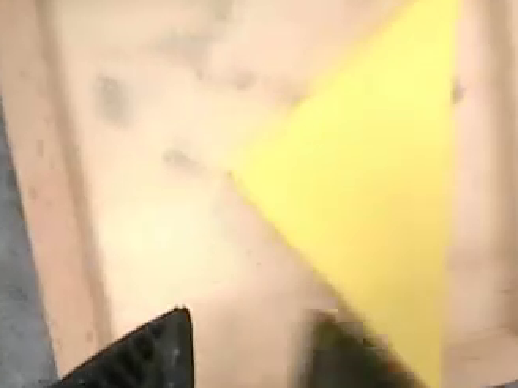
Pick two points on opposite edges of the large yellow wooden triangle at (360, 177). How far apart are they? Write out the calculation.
Actual size ≈ 5.2 cm
Opposite edges: (231, 173), (452, 181)
Size in the image = √((452 − 231)² + (181 − 173)²) = 221 px
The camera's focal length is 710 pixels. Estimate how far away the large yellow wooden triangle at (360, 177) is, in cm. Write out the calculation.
Depth = focal length × actual size / size in the image = 710 × 5.2 / 221 = 16.7 cm
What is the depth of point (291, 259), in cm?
16.3
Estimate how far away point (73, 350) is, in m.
0.15
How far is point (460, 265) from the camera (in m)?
0.17
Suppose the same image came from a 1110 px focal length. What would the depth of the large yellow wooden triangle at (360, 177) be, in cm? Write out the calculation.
Depth = focal length × actual size / size in the image = 1110 × 5.2 / 221 = 26.1 cm
